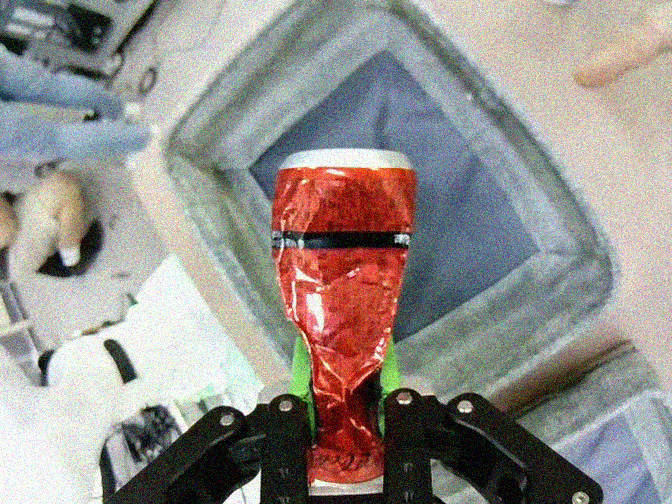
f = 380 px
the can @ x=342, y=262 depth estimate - 12 centimetres.
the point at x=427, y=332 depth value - 30 centimetres.
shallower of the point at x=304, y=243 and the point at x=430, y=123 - The point at x=304, y=243.
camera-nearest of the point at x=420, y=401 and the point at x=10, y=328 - The point at x=420, y=401.
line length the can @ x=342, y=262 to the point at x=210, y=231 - 19 centimetres.
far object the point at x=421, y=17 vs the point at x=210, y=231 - The point at x=210, y=231.
